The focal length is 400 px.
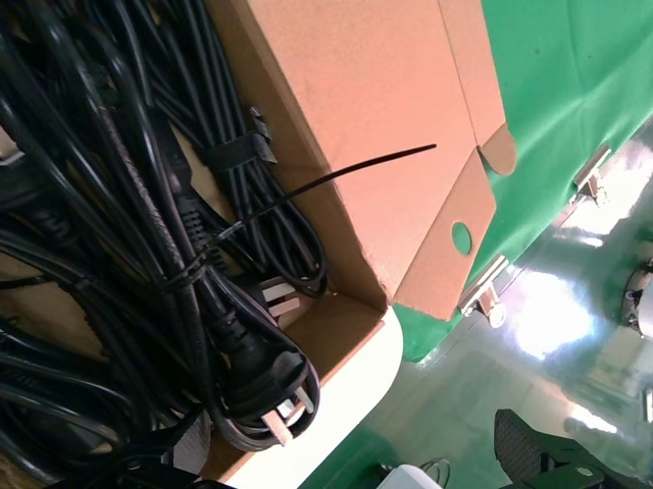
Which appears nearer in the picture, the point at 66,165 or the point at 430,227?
the point at 66,165

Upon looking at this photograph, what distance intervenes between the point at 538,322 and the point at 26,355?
224.6 cm

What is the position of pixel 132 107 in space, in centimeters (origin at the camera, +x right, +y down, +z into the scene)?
(-6.6, -4.7, 13.4)

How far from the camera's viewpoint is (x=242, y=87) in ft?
0.59

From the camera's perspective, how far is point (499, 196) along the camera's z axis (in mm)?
371

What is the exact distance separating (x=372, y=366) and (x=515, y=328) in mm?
1868

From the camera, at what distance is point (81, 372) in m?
0.18

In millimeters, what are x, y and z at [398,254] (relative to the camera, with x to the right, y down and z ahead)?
(42, 4, 241)

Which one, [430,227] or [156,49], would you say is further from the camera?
[430,227]

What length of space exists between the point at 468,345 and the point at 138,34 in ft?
5.88

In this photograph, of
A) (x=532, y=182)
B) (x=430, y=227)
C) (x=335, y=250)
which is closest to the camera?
(x=335, y=250)

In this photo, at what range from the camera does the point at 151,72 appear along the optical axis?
169mm

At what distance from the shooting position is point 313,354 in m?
0.23

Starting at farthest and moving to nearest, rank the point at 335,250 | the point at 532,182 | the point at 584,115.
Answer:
the point at 584,115, the point at 532,182, the point at 335,250

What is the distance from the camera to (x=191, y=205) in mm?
160

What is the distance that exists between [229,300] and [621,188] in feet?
9.06

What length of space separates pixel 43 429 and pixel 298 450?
0.511ft

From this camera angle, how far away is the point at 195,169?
0.20 metres

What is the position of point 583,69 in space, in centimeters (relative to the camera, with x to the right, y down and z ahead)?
(26.1, -18.3, 40.6)

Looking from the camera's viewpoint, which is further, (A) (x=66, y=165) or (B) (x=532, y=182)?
(B) (x=532, y=182)

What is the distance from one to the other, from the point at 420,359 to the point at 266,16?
0.31m

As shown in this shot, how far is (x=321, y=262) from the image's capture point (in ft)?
0.73

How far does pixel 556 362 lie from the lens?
225.3 centimetres
